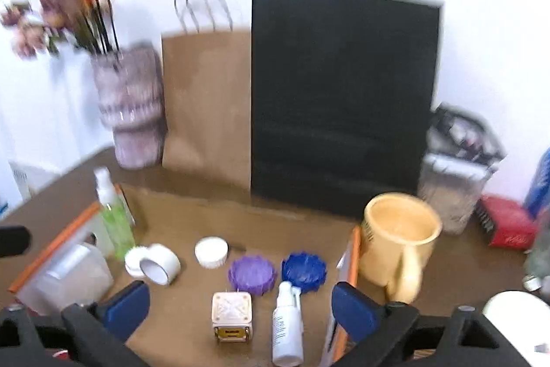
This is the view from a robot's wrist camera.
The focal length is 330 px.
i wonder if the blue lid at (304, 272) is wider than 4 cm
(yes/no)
Yes
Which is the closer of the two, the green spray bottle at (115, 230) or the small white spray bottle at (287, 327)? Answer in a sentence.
Of the green spray bottle at (115, 230) and the small white spray bottle at (287, 327), nearest the camera position is the small white spray bottle.
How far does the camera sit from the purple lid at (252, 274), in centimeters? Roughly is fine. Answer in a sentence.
From the viewpoint of this photo, the purple lid at (252, 274) is 37 cm away.
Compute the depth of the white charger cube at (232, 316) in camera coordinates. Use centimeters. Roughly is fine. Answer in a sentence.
The white charger cube at (232, 316) is at a depth of 31 cm.
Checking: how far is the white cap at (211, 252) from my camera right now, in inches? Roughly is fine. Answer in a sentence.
The white cap at (211, 252) sits 16 in from the camera.
